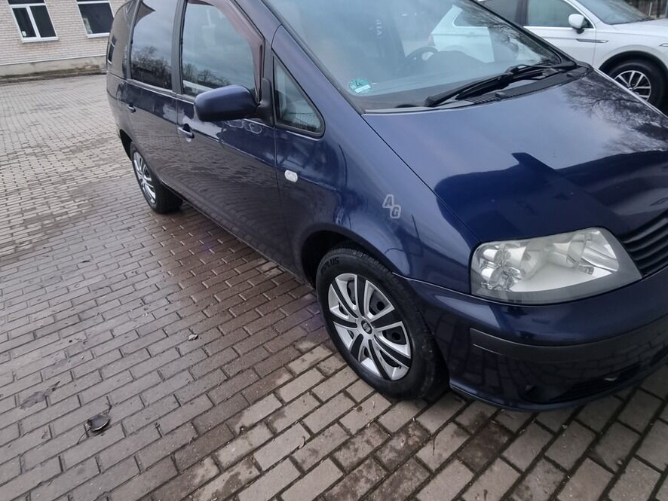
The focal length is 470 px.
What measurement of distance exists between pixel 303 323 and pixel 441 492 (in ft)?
4.29

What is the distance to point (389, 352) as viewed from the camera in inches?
83.7

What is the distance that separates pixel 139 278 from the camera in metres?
3.74

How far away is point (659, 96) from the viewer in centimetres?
543

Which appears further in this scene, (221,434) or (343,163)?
(221,434)

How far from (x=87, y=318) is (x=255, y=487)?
1.92 m

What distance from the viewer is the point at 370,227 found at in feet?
6.04

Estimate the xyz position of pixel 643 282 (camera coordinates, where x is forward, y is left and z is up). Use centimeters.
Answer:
(156, -110, -11)

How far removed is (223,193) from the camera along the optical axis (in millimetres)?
3010

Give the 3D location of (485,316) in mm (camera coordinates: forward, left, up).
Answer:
(1582, -526, -222)

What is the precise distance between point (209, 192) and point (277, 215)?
928mm

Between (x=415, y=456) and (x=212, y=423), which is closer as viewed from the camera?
(x=415, y=456)

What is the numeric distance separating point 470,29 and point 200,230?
9.42ft

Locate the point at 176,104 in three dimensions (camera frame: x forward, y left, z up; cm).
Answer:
(318, 101, 98)

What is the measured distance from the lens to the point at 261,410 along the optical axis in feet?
7.81

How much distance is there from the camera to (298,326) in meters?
2.90

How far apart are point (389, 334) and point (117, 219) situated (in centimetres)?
376

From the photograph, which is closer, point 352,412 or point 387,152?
point 387,152

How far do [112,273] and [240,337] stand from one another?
1.53 metres

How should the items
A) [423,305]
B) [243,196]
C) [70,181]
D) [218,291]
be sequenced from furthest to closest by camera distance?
[70,181] → [218,291] → [243,196] → [423,305]

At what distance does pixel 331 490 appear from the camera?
76.9 inches

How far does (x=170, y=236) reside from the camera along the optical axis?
4.37 meters

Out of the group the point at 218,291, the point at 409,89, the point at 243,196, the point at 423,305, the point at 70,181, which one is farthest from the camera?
the point at 70,181
